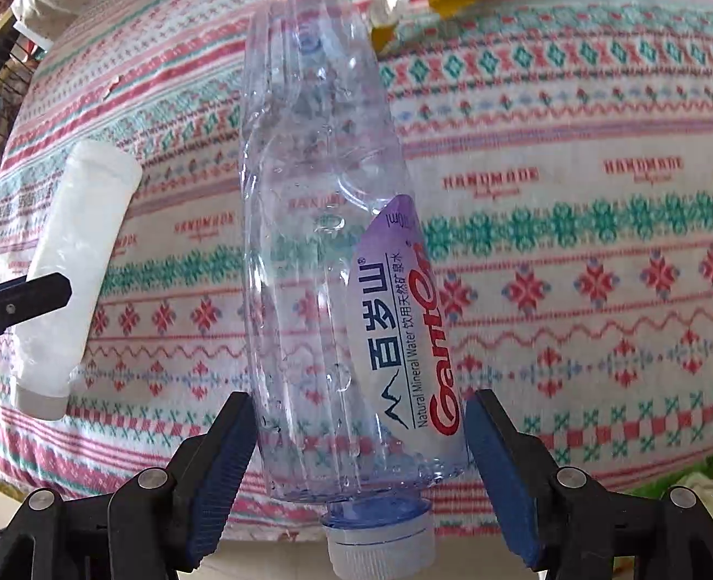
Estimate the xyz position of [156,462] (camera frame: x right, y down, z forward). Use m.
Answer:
(-0.098, 0.085, 0.161)

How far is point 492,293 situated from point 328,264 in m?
0.067

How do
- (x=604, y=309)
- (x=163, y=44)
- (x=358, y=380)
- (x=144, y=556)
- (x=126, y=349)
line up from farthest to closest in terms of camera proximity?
(x=163, y=44) → (x=126, y=349) → (x=604, y=309) → (x=358, y=380) → (x=144, y=556)

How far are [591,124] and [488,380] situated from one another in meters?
0.116

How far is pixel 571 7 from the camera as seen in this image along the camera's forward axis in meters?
0.147

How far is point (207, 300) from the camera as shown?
17.3 centimetres

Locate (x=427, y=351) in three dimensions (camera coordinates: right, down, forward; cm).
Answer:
(1.8, 1.5, 9.7)

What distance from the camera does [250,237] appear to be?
0.366ft

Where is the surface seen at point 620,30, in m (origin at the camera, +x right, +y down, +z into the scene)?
(0.137, -0.135, 0.136)

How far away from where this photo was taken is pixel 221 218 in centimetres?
18.2

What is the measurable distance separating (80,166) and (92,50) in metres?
0.305

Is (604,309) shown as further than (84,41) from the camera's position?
No

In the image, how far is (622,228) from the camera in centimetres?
12.3

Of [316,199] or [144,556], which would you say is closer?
[144,556]

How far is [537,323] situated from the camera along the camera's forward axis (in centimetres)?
12.8

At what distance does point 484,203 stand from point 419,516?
113 mm

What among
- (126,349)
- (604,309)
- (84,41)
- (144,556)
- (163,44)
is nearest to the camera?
(144,556)

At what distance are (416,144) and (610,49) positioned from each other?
4.59 inches

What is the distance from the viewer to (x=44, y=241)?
0.558ft

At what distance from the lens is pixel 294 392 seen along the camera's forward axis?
98 millimetres

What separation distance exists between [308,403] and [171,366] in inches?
4.23

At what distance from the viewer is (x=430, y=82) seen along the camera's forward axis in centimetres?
16.4

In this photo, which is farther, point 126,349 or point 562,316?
point 126,349
